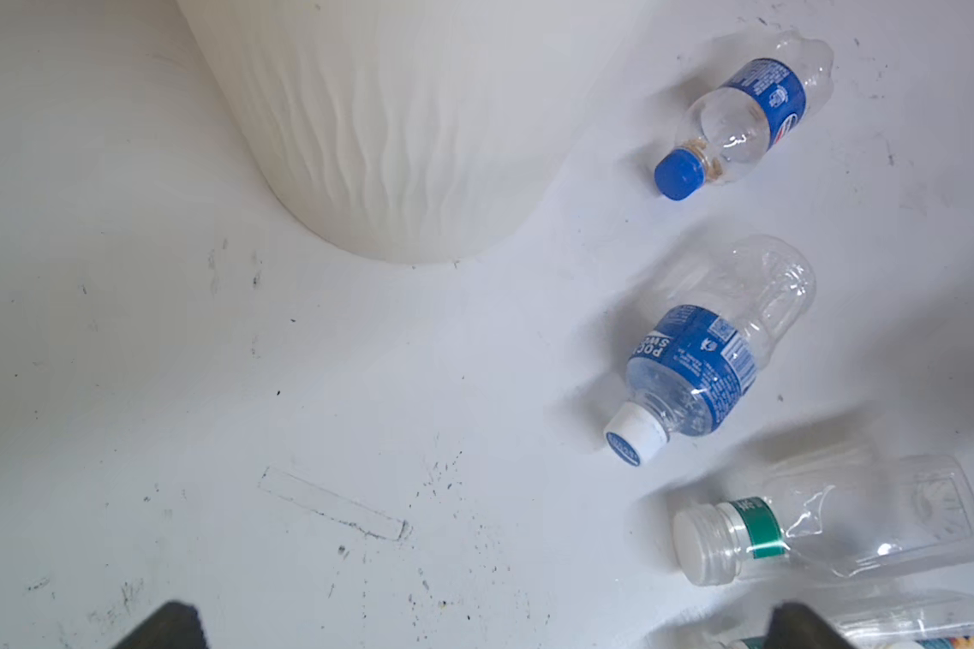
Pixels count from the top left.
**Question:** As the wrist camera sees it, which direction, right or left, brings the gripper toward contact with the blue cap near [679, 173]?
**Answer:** Right.

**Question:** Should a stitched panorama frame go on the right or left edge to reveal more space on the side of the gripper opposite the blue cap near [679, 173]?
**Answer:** Left.

